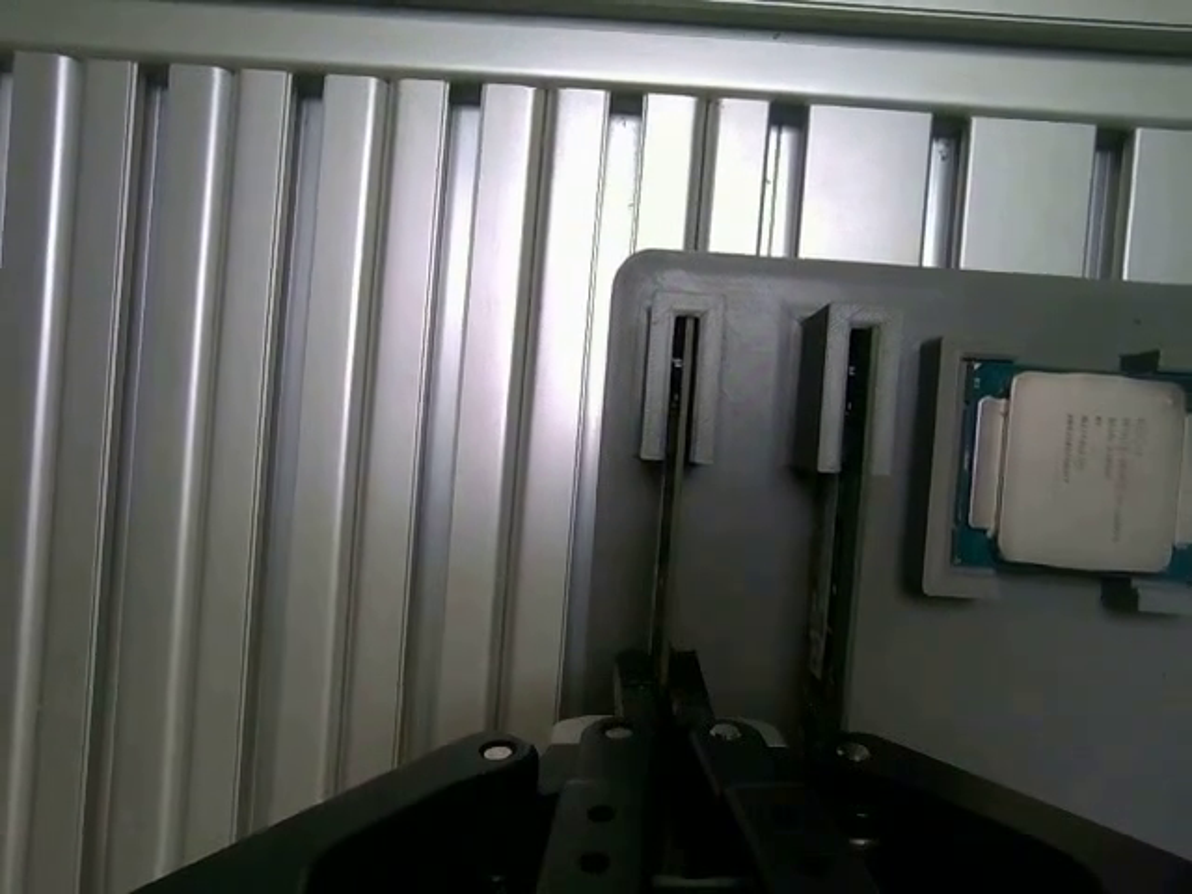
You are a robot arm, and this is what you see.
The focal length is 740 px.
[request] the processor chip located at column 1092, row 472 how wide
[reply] 1.7 inches
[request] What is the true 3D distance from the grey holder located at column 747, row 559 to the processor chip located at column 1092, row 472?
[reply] 3.0 inches
